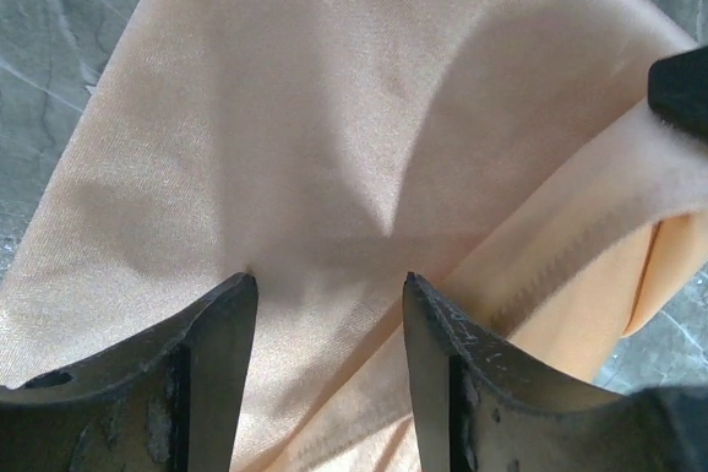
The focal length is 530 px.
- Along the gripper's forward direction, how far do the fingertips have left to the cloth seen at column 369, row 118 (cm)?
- 2.7 cm
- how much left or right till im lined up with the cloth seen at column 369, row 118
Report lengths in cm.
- right: 1.1 cm
